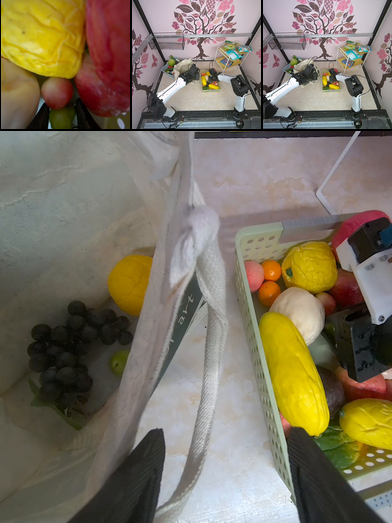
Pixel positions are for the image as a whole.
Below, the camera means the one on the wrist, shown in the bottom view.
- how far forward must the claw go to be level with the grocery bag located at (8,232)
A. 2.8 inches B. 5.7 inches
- B
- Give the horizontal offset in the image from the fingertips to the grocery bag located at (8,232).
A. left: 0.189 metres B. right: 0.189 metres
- A
